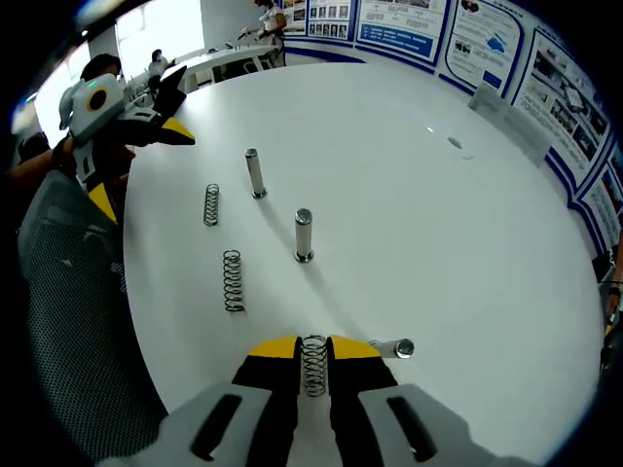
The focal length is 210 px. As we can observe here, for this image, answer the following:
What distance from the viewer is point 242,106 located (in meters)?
0.35

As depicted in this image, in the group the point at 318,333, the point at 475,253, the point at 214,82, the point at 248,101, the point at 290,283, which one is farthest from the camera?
the point at 214,82

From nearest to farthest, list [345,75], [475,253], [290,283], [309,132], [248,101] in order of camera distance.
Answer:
[290,283] < [475,253] < [309,132] < [248,101] < [345,75]

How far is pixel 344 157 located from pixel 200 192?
0.19 meters

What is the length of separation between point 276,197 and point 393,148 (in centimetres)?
20.2

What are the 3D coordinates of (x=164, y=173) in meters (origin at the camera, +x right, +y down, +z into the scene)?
(-0.231, -0.103, 0.242)

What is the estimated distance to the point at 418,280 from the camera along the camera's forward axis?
0.573 feet

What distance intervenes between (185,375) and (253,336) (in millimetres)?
76

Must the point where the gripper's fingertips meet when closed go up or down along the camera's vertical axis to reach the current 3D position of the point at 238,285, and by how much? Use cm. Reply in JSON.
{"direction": "up", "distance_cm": 2.3}

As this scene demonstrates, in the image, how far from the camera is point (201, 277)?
167 millimetres

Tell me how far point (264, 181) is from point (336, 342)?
195 mm

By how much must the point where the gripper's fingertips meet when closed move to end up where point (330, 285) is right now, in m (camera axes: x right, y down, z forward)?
(0.009, -0.024, 0.045)

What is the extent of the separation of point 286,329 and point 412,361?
0.11 meters

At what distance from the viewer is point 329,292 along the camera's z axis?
0.549 ft

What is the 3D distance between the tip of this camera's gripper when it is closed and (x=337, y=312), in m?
0.04

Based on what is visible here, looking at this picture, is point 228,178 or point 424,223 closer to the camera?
point 424,223

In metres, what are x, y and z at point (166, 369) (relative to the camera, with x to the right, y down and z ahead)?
(-0.131, 0.114, 0.119)

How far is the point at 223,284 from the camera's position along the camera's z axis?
6.53 inches

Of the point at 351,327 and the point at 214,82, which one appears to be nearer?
the point at 351,327

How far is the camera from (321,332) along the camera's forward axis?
15.0cm

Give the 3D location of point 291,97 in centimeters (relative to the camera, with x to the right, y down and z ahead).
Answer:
(-5.3, -31.8, 37.6)

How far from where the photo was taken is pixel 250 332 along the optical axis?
147 millimetres

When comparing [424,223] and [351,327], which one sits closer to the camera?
[351,327]

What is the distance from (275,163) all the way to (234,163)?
0.06 metres

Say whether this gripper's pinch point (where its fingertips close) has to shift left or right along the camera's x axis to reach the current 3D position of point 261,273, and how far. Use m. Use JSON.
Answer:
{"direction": "left", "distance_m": 0.051}

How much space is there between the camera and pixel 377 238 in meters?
0.20

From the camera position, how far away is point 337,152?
0.27m
